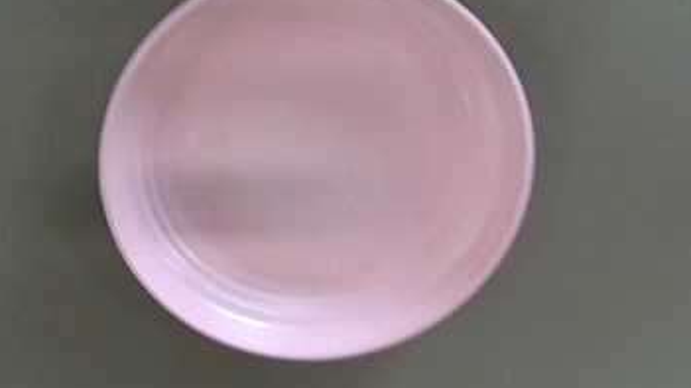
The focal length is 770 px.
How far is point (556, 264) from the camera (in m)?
0.395
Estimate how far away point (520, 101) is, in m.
0.334
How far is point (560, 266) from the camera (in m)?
0.395
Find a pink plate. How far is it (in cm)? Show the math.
Position in the image: (317, 138)
Edge pixels: (101, 159), (532, 159)
Span in pixels = 532 - 101 = 431 px
Physical span ~ 19.5 cm
Distance = focal length * physical span / span in pixels = 770 * 19.5 / 431 = 34.8 cm
